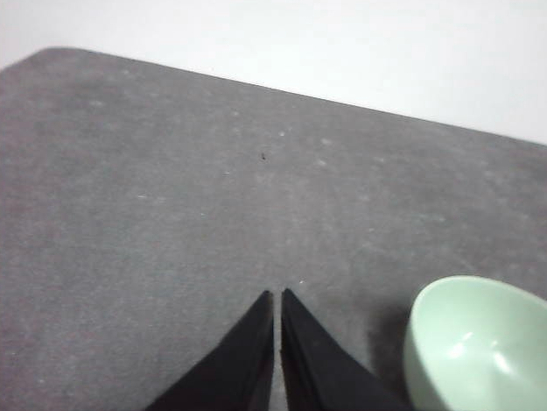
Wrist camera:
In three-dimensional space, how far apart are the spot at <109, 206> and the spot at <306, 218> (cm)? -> roughly 17.9 cm
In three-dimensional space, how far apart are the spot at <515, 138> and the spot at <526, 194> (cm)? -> roughly 28.2 cm
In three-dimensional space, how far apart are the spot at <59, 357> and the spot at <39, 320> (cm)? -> roughly 3.0 cm
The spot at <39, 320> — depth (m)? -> roughly 0.235 m
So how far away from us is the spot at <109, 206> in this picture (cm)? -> roughly 33.8 cm
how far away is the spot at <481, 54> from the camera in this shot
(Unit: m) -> roughly 0.699 m
